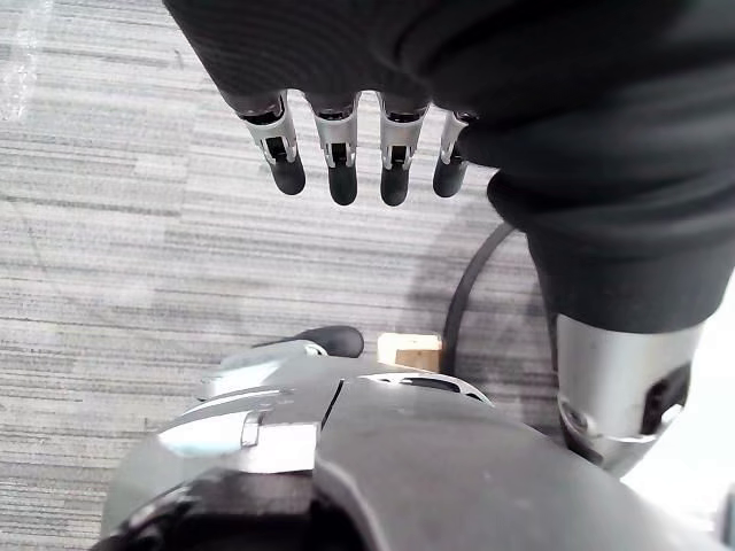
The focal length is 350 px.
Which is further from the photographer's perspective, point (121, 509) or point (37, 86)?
point (37, 86)

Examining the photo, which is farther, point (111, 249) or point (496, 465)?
point (111, 249)

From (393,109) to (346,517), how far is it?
5.59 inches

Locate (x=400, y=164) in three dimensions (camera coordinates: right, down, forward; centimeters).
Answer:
(1.2, -6.3, 18.3)

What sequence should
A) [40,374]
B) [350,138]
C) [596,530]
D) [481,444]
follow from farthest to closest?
[40,374], [350,138], [481,444], [596,530]

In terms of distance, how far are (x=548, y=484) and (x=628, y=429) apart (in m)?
0.021

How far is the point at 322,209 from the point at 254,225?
0.113 meters

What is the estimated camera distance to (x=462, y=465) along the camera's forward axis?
8.0 centimetres

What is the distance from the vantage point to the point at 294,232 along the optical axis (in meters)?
0.571

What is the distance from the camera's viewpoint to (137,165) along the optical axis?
1.825 feet

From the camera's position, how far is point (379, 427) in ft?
0.318

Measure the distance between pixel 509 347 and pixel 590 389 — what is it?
0.539 m

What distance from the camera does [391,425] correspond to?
9.8 cm

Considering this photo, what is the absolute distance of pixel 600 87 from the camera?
4.7 cm

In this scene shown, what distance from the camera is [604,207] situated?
0.184 feet

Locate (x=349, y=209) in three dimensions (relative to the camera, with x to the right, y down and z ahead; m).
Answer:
(-0.047, -0.128, 0.586)

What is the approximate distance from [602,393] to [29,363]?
71.8 cm

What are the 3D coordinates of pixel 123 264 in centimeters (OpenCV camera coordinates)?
(-39.5, -3.2, 54.0)

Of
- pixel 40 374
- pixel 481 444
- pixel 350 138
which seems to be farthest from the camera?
pixel 40 374

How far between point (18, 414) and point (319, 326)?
1.485ft

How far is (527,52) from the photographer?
49 mm

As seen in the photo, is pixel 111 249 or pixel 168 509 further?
pixel 111 249

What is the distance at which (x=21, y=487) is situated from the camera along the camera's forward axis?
489 mm
